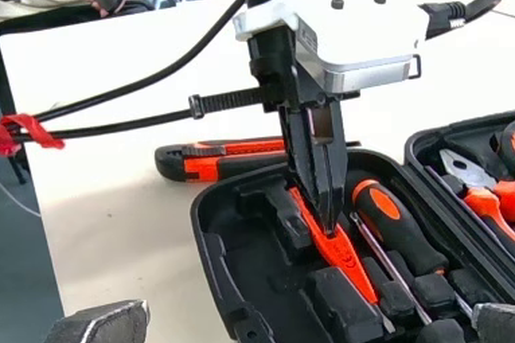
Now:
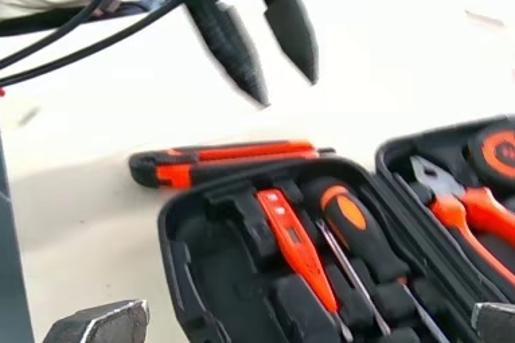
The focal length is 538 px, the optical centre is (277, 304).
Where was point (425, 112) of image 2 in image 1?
[450, 105]
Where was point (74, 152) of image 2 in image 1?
[98, 147]
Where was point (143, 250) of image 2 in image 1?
[176, 243]
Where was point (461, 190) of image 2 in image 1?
[493, 182]
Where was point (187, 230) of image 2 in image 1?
[219, 223]
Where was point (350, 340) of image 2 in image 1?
[392, 331]
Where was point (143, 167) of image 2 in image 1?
[169, 160]
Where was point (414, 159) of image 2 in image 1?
[443, 152]
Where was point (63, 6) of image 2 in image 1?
[69, 4]
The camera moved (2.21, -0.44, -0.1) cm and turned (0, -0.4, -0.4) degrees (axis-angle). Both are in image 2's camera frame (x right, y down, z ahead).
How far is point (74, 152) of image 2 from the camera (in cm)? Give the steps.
Same point in image 1: (98, 147)
Lens distortion: small
With the camera's turn undone = (98, 147) rotated by (0, 0.4, 0.4) degrees = (103, 146)
Parallax in x = 103 - 74 = 29 px
Pixels from centre = 103 - 277 = -174 px
Depth = (focal length * move right - pixels from centre * move ahead) / parallax = (538 * 2.21 - (-174) * (-0.1)) / 29 = (1188.98 - 17.4) / 29 = 1171.58 / 29 = 40.4 cm
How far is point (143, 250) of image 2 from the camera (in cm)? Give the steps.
Same point in image 1: (176, 243)
Lens distortion: small
With the camera's turn undone = (176, 243) rotated by (0, 0.4, 0.4) degrees = (180, 242)
Parallax in x = 180 - 143 = 37 px
Pixels from centre = 180 - 277 = -97 px
Depth = (focal length * move right - pixels from centre * move ahead) / parallax = (538 * 2.21 - (-97) * (-0.1)) / 37 = (1188.98 - 9.7) / 37 = 1179.28 / 37 = 31.9 cm
